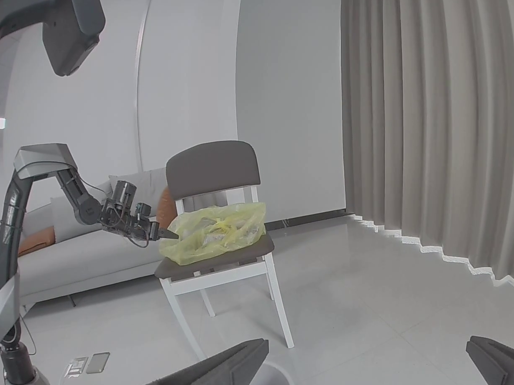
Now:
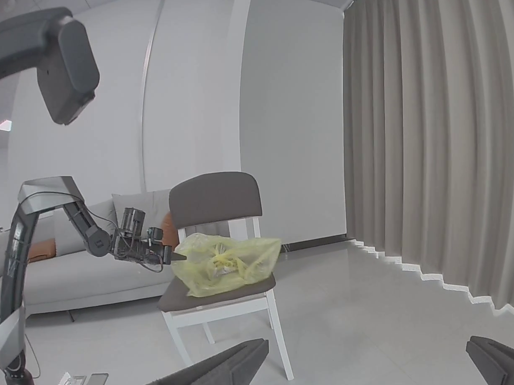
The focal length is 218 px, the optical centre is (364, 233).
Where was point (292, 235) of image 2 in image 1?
[292, 211]
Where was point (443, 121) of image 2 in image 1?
[443, 91]
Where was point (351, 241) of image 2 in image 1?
[351, 216]
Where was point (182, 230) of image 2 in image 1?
[180, 201]
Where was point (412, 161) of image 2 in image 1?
[412, 133]
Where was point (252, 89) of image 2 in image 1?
[248, 63]
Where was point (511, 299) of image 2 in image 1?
[511, 271]
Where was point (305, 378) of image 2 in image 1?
[306, 346]
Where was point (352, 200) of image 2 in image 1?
[351, 175]
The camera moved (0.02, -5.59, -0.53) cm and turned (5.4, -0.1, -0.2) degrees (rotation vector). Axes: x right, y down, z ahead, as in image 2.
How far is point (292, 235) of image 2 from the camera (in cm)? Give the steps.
Same point in image 1: (292, 211)
Lens distortion: small
Corrected for the turn = (292, 211) rotated by (-5.4, 0.1, 0.2) degrees = (293, 231)
Parallax in y = 231 − 235 = -4 px, too small to triangulate
Estimated depth ≈ 224.2 cm
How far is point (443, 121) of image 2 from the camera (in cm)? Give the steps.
Same point in image 1: (443, 91)
Lens distortion: too large to triangulate
Estimated depth ≈ 128.2 cm
